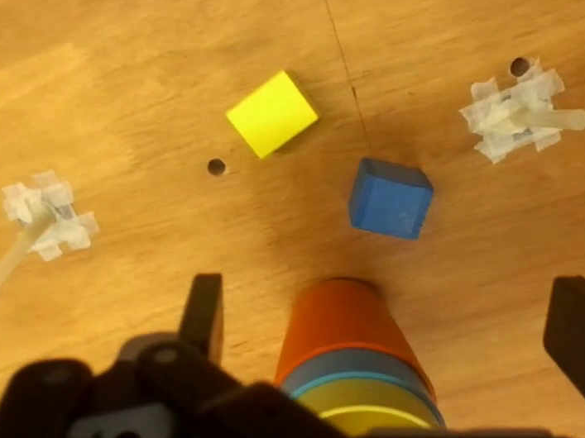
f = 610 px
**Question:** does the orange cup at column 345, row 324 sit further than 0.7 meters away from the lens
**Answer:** No.

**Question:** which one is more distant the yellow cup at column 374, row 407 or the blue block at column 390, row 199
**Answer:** blue block

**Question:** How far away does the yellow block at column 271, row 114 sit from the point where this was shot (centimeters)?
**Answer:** 28.6

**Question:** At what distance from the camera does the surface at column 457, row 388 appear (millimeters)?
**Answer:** 378

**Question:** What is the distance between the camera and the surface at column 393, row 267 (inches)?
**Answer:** 13.7

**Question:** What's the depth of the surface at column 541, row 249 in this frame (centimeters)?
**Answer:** 34.3

